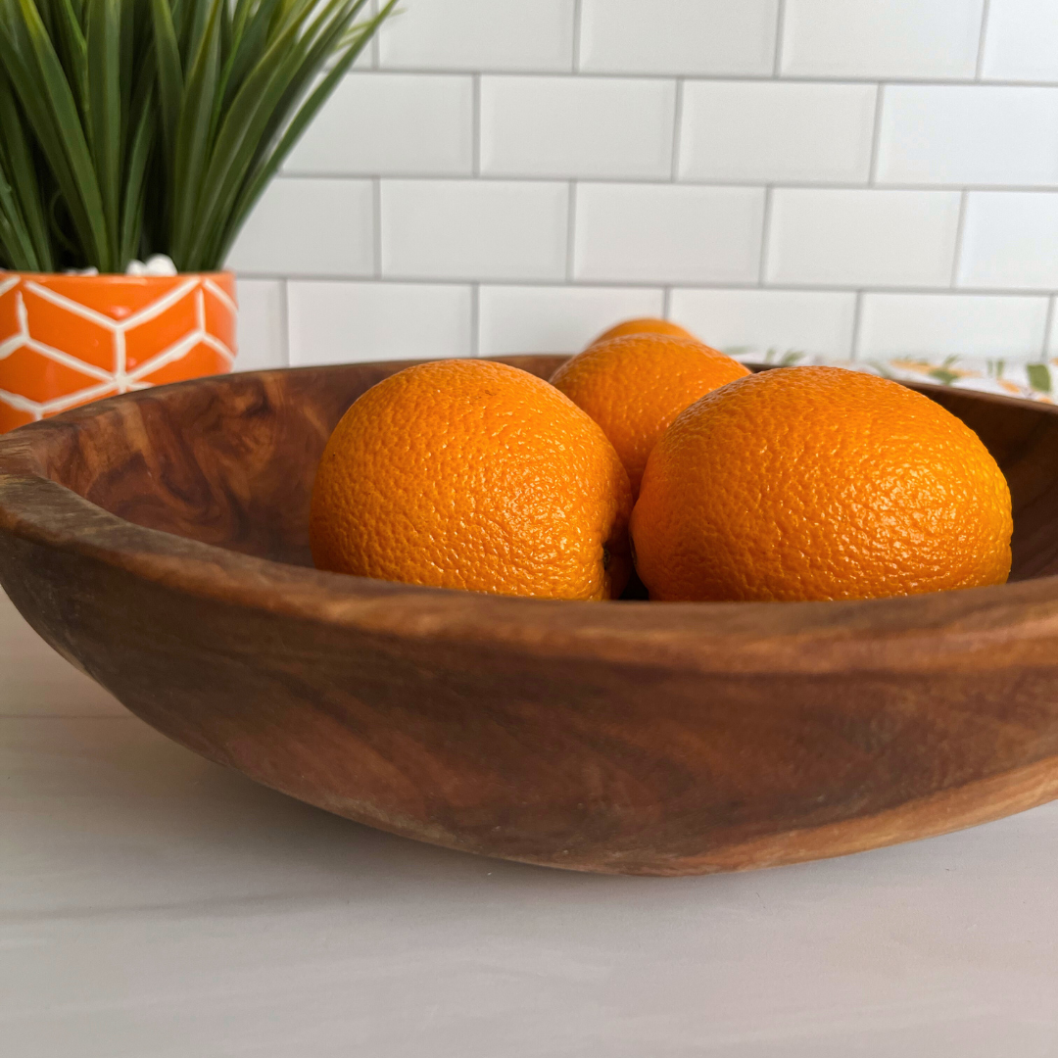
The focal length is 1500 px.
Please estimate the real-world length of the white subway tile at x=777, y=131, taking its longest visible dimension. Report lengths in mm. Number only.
150

